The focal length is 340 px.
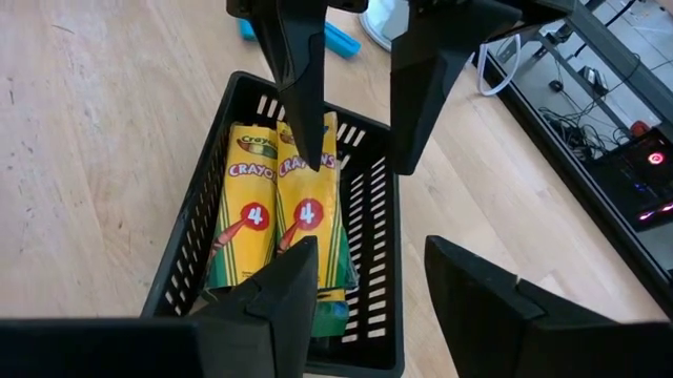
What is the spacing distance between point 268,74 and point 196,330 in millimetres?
286

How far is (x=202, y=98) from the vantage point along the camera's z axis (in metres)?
0.252

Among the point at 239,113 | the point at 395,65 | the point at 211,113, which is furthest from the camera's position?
the point at 211,113

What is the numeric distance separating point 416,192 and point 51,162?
0.254m

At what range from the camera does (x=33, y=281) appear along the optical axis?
0.517 feet

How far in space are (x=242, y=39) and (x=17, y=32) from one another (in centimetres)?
15.0

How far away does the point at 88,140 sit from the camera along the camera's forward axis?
20.0cm

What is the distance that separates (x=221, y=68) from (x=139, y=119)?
82 mm

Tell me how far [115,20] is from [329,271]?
0.252 metres

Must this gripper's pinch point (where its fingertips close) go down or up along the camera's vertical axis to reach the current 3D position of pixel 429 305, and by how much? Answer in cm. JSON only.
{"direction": "down", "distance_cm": 6.5}

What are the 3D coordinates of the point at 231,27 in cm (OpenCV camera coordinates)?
(-9.6, -14.5, 30.3)

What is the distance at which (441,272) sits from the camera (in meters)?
0.091

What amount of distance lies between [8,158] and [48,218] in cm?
4.1

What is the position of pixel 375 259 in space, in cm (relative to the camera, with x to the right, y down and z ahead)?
(2.0, 3.9, 18.6)

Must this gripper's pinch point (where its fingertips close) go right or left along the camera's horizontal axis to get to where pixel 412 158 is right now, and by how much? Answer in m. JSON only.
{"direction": "right", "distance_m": 0.020}

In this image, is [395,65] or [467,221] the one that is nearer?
[395,65]

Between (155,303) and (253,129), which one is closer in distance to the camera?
(155,303)

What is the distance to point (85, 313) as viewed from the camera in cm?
16.0

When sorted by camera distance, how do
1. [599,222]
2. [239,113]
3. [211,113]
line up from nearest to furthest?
1. [239,113]
2. [211,113]
3. [599,222]

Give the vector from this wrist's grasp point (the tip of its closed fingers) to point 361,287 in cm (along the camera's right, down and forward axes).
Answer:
(0.2, 3.6, 7.8)

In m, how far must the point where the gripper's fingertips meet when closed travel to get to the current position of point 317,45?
0.078

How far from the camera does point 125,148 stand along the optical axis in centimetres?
20.8

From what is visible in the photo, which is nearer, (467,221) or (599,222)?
(467,221)

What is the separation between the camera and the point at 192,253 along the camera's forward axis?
0.158 m

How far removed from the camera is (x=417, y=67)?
147mm

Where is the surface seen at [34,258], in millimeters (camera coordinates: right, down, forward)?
(-147, 34, 162)

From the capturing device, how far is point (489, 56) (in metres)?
0.417
